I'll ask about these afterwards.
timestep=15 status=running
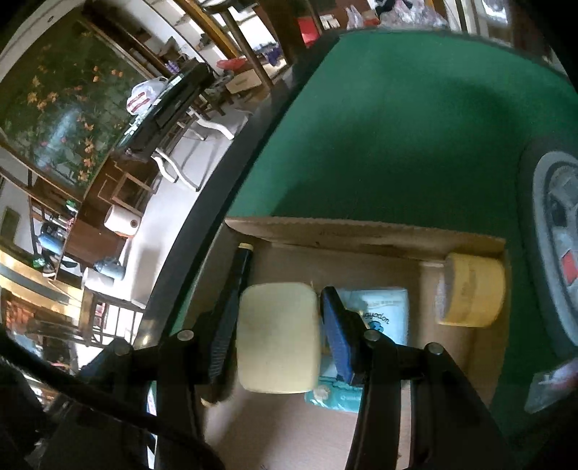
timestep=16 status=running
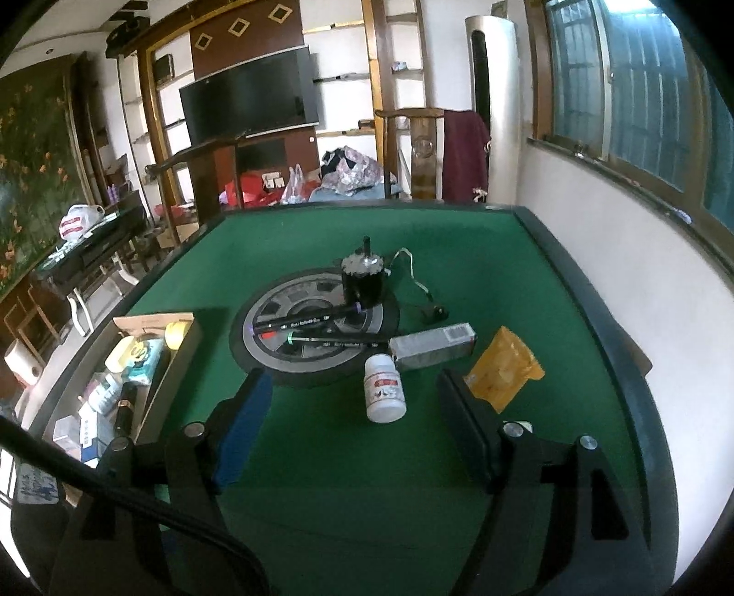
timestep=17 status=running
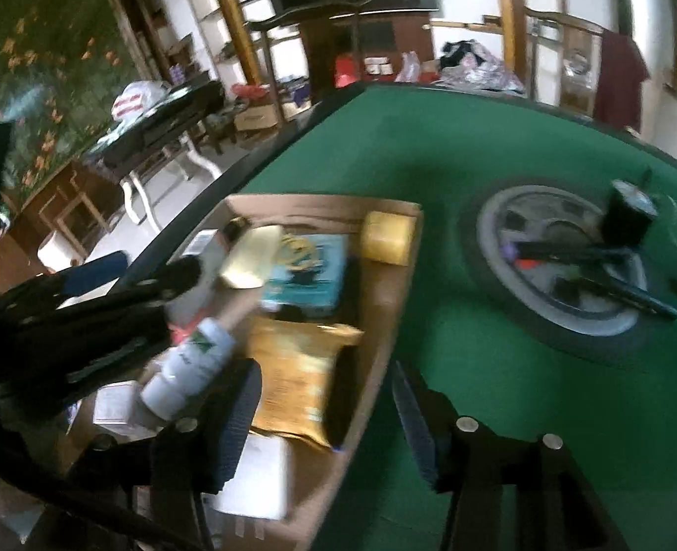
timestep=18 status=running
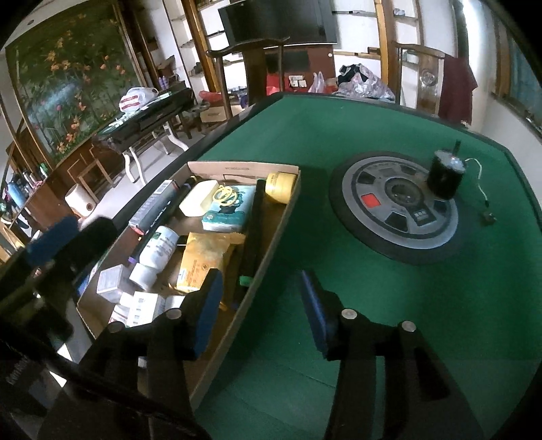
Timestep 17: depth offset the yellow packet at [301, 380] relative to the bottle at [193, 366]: -2.4 cm
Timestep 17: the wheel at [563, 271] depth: 20.6 cm
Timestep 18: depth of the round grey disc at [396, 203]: 22.8 cm
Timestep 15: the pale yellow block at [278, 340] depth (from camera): 11.1 cm
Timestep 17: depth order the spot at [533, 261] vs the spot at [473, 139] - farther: The spot at [473, 139]
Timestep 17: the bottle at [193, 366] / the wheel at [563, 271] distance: 29.5 cm
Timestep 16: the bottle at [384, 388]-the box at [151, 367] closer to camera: The bottle
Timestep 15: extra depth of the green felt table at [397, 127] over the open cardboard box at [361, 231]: 5.3 cm
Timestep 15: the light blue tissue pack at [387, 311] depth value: 11.1 cm
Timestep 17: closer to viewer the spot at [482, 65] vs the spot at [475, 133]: The spot at [475, 133]
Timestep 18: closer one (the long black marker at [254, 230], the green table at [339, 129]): The long black marker
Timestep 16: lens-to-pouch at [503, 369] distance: 20.7 cm
